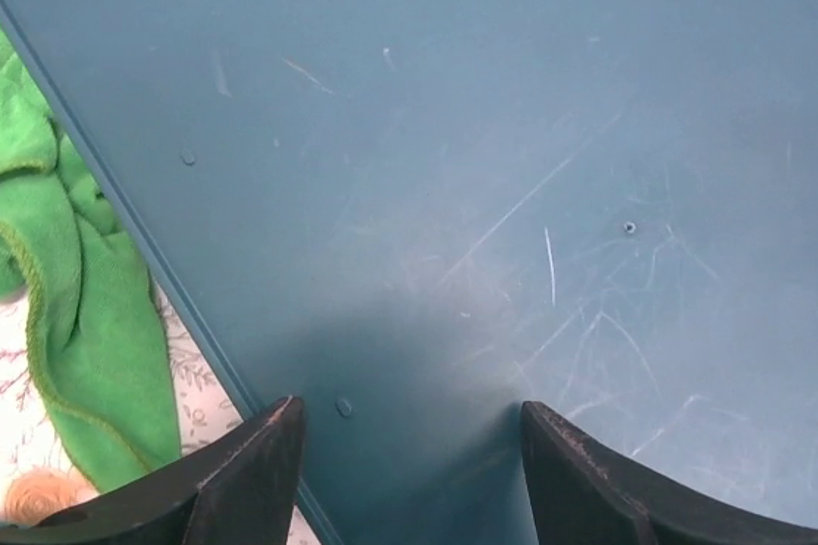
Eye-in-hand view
Left or right: which way must the jaws travel to line up with the green cloth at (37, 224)?
[a] left
[b] right
a
gripper pushed 50 millimetres where it points... still short of the green cloth?
[a] No
[b] Yes
b
